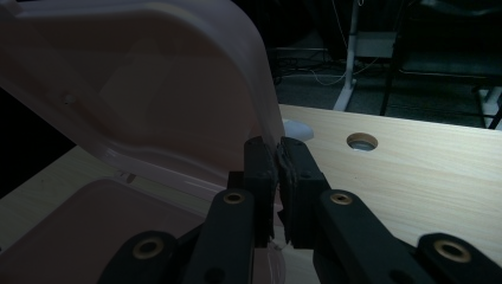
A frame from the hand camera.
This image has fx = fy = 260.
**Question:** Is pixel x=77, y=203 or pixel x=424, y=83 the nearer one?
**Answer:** pixel x=77, y=203

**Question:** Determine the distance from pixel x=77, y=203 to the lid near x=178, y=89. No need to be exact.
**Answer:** 17cm

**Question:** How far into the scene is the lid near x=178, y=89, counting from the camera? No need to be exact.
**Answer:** 17cm

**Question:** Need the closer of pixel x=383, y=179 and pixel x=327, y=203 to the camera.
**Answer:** pixel x=327, y=203

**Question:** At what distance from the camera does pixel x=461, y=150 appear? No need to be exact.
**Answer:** 39cm

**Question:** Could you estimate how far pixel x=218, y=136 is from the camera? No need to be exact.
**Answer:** 19cm

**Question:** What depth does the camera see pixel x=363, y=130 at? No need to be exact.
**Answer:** 46cm

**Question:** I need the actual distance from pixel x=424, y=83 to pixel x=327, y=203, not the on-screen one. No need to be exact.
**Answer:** 198cm

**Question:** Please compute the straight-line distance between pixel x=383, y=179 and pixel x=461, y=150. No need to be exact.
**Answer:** 14cm

